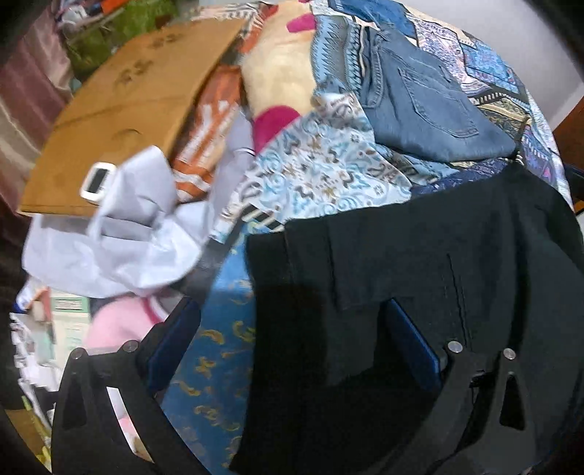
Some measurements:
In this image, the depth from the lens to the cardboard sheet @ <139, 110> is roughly 20.0cm.
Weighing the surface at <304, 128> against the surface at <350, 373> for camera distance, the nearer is the surface at <350, 373>.
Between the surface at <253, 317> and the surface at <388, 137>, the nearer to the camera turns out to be the surface at <253, 317>.
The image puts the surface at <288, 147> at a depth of 15.5cm.
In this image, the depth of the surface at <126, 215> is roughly 14.5cm.
